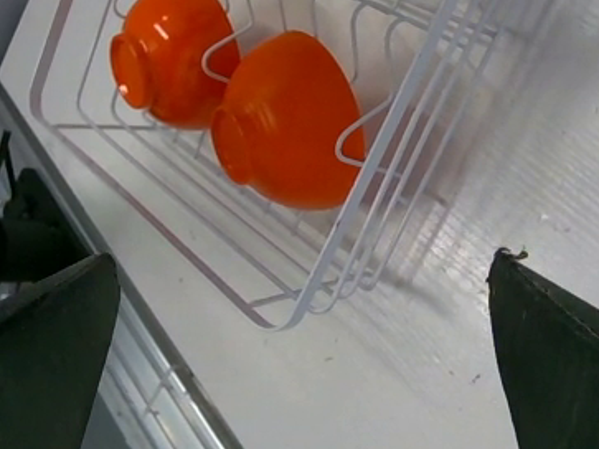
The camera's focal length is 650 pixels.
[request] Order the point at [522, 226] and the point at [70, 403] by distance to the camera: which is closest?
[A] the point at [70, 403]
[B] the point at [522, 226]
[reply] [A] the point at [70, 403]
[request] Could you work out the distance between the point at [23, 48] and the point at [89, 357]?
[A] 700 mm
[B] 1140 mm
[C] 1856 mm
[reply] [A] 700 mm
[request] Q: distance between the point at [522, 226] and the point at [469, 218]?
[A] 58 mm
[B] 33 mm
[reply] [B] 33 mm
[request] Estimate the camera's range to the point at [183, 146].
[A] 386 mm
[B] 560 mm
[C] 266 mm
[D] 184 mm
[reply] [B] 560 mm
[request] Which object, the point at [89, 357] or the point at [575, 10], has more distance to the camera?
[A] the point at [89, 357]
[B] the point at [575, 10]
[reply] [B] the point at [575, 10]
